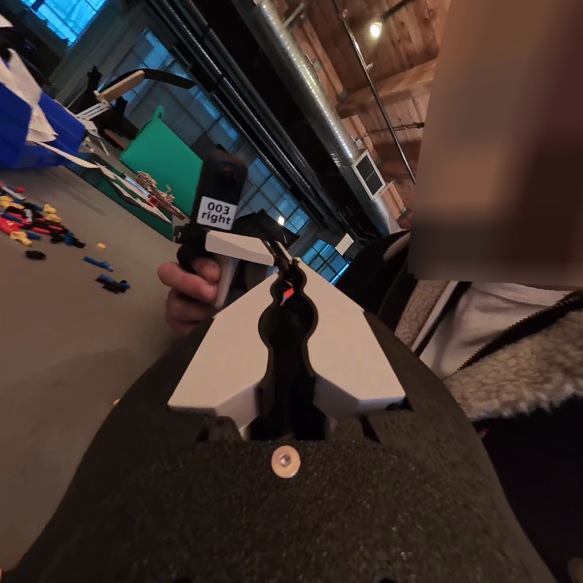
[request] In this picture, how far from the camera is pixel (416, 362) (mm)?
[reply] ~76 millimeters
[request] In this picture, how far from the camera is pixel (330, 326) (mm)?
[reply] ~90 millimeters
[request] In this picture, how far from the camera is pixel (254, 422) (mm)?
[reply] ~255 millimeters
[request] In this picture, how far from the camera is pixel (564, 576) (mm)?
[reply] ~141 millimeters
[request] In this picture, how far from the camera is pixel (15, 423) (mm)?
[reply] ~135 millimeters
